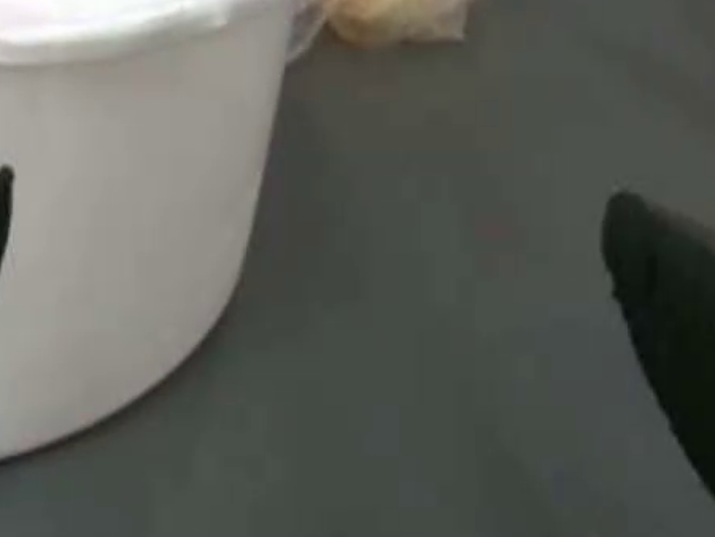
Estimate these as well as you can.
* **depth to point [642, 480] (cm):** 23.0
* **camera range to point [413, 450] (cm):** 22.1
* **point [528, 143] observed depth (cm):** 36.8
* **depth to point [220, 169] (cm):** 19.8
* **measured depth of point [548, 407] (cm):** 24.5
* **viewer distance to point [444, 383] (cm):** 24.2
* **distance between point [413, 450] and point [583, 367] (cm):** 7.1
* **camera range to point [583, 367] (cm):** 26.1
